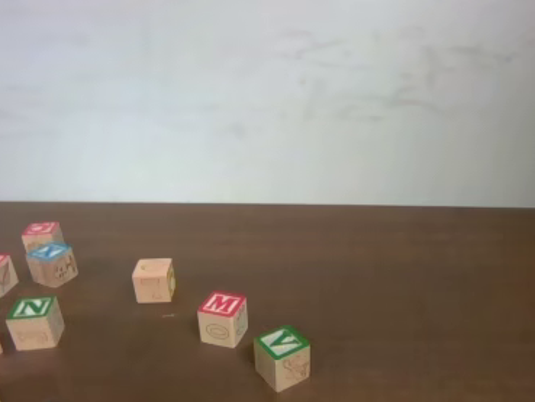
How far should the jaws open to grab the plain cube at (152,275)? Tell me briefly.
Close to 0.035 m.
